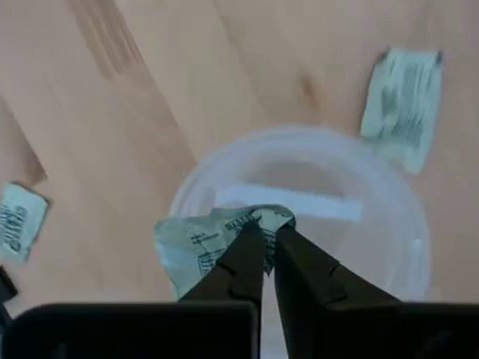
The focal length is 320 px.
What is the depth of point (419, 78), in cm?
15.1
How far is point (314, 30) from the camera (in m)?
0.156
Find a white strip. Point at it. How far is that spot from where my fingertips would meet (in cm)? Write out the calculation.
Where the fingertips would meet: pixel (265, 235), depth: about 10.9 cm
White strip: pixel (319, 205), depth: about 17.5 cm
Forward = object depth - fingertip depth = 17.5 - 10.9 = 6.6 cm
Right of the fingertips: about 3.6 cm
Down from the fingertips: about -0.5 cm
Straight-line distance = sqrt(forward^2 + right^2 + down^2) = sqrt(6.6^2 + 3.6^2 + (-0.5)^2) = 7.5 cm
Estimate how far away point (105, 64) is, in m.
0.179
